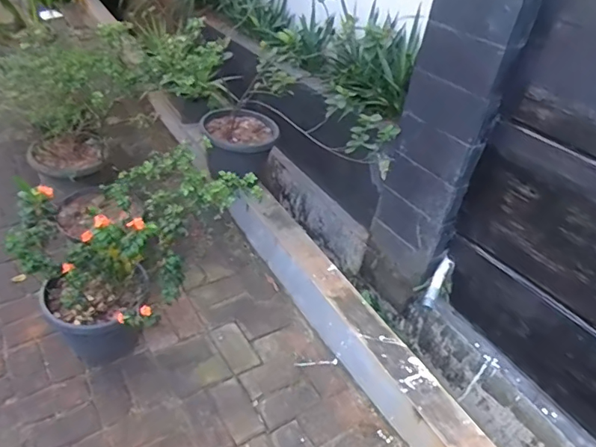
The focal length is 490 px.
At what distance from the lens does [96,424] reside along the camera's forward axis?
1474 mm

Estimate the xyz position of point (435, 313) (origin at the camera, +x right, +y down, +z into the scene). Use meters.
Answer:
(0.526, 0.346, 1.924)

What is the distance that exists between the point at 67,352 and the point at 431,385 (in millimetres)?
1201

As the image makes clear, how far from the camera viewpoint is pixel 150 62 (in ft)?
5.468

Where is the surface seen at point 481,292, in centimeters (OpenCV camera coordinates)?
(64.7, 24.5, 178.3)

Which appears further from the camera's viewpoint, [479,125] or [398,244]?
[398,244]

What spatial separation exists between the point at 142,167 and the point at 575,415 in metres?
1.687

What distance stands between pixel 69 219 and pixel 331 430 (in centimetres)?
124.0

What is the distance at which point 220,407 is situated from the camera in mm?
1582

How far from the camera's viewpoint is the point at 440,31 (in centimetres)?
159.7

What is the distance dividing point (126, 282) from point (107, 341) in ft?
0.869

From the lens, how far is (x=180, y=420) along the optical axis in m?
1.523

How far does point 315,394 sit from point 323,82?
1.368 m

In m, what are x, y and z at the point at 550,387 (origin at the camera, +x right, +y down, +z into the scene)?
(0.830, 0.541, 1.669)

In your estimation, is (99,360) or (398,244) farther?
(398,244)

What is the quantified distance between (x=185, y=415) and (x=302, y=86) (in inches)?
55.84

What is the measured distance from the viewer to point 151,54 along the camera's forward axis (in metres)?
1.652

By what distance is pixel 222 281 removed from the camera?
2.024 metres

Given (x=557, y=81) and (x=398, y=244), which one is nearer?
(x=557, y=81)

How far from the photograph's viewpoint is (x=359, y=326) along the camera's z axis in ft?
5.646

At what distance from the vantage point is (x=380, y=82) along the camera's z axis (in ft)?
7.278

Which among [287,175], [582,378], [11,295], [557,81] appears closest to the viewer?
[557,81]

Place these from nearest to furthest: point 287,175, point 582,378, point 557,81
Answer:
point 557,81
point 582,378
point 287,175
